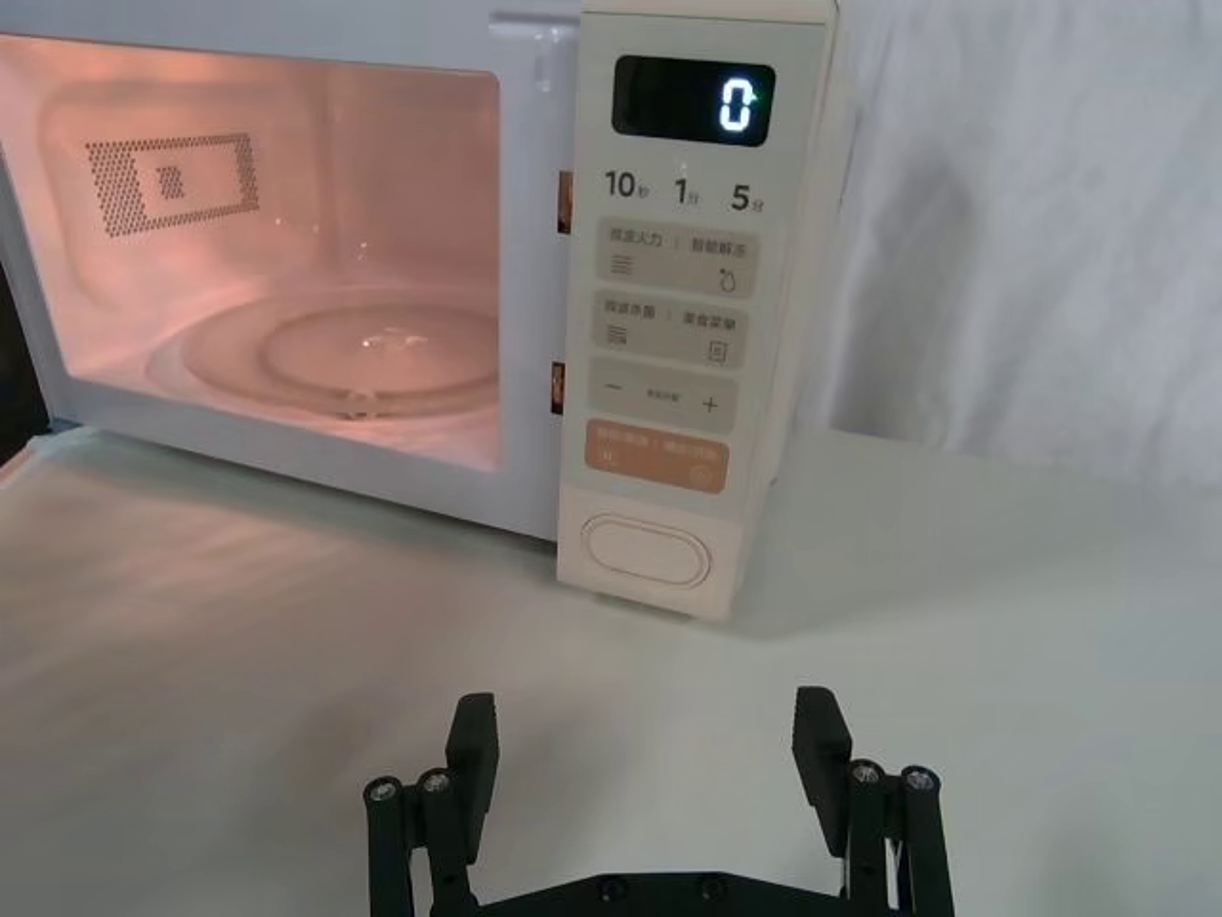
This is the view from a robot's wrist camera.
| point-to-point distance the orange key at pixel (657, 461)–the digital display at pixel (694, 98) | 13 cm |
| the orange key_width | 2 cm |
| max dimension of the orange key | 6 cm |
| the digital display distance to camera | 24 cm |
